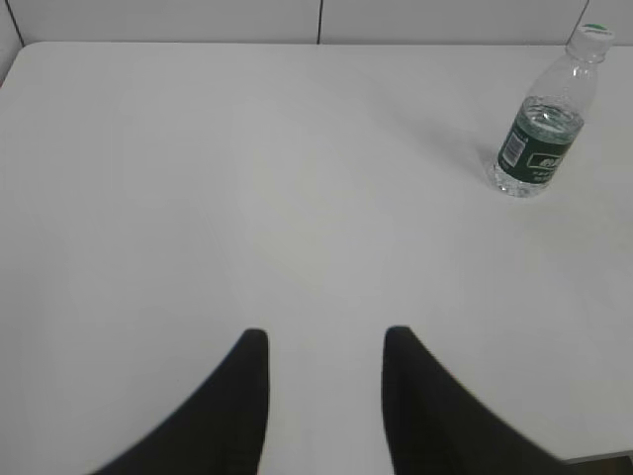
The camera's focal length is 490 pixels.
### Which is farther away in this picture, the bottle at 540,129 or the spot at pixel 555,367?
bottle at 540,129

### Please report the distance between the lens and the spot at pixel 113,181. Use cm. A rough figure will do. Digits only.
48

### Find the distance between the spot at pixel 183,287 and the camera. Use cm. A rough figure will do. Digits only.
40

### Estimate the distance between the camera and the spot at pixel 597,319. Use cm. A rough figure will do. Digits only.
41

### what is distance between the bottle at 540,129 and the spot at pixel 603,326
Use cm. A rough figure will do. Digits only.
18

